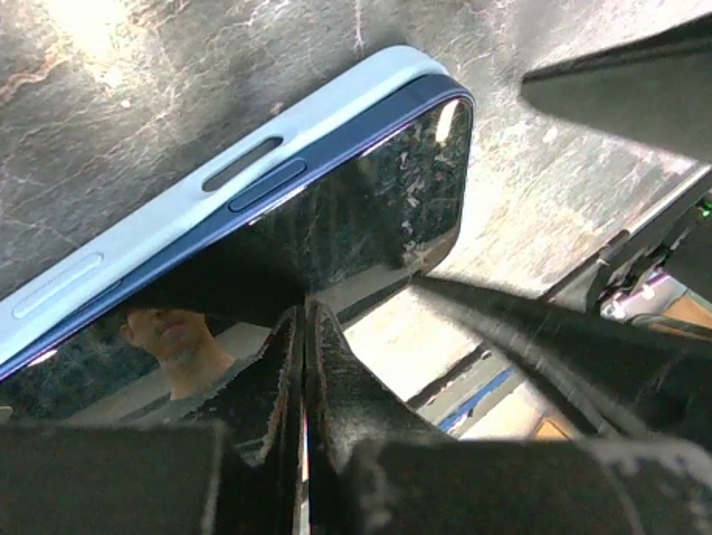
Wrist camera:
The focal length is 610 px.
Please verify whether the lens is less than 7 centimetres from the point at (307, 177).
No.
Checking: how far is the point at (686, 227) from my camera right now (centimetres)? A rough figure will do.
Around 45 centimetres.
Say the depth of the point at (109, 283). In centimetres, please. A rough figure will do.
Roughly 11 centimetres.
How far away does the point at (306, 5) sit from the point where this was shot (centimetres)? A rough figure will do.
Somewhere near 11 centimetres.
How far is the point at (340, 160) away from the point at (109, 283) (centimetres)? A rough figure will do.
Best guess: 5 centimetres.
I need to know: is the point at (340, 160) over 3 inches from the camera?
Yes.
